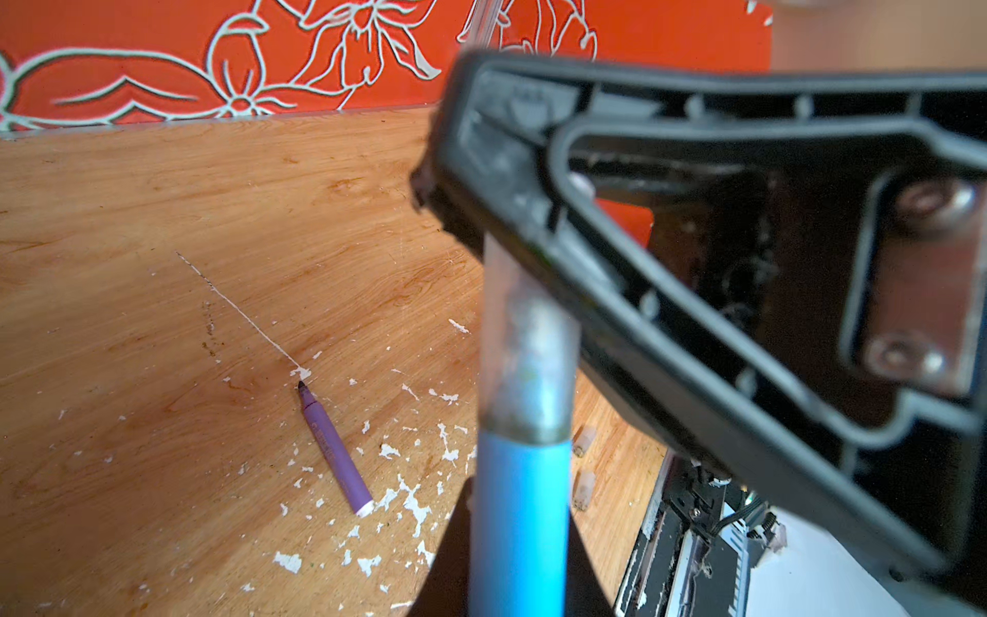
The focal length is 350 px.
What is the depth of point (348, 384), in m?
0.34
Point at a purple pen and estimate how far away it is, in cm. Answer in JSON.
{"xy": [334, 451], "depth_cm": 28.9}
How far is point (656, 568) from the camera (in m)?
0.36
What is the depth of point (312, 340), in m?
0.35
